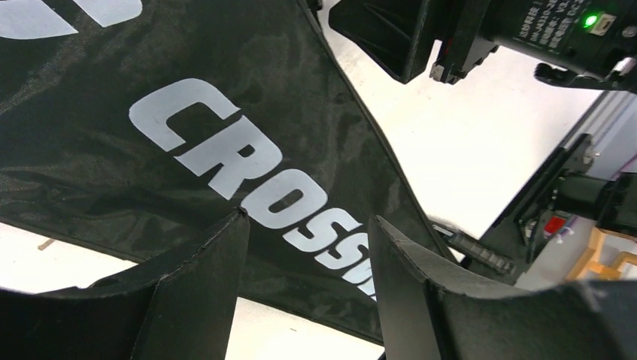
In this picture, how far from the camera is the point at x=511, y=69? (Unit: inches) 14.9 inches
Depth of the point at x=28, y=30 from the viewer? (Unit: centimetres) 16.7 centimetres
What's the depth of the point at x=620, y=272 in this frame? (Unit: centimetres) 70.4 centimetres
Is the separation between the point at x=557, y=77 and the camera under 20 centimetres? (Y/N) Y
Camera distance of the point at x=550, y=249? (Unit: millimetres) 552 millimetres
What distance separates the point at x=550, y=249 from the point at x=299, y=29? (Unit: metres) 0.571 metres
